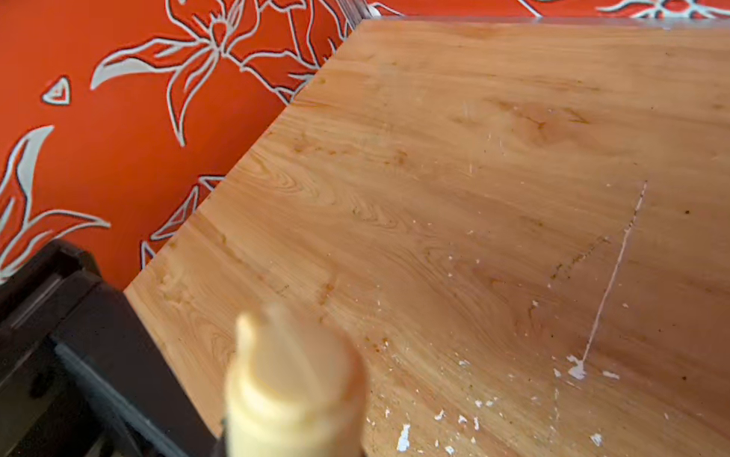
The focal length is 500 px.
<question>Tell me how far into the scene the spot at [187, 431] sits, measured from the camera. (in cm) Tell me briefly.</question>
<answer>Seen from the camera, the spot at [187, 431] lies at a depth of 12.6 cm.</answer>
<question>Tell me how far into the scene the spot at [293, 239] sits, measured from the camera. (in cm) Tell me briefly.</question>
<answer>Seen from the camera, the spot at [293, 239] lies at a depth of 63.3 cm.</answer>
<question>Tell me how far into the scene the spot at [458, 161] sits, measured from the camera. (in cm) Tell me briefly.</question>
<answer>Seen from the camera, the spot at [458, 161] lies at a depth of 58.7 cm.</answer>
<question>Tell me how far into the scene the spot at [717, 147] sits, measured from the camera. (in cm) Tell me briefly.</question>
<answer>Seen from the camera, the spot at [717, 147] lies at a depth of 46.9 cm.</answer>
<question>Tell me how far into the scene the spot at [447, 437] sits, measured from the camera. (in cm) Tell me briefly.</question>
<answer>Seen from the camera, the spot at [447, 437] lies at a depth of 43.0 cm.</answer>
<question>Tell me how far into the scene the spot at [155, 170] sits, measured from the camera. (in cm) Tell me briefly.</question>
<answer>Seen from the camera, the spot at [155, 170] lies at a depth of 75.4 cm.</answer>
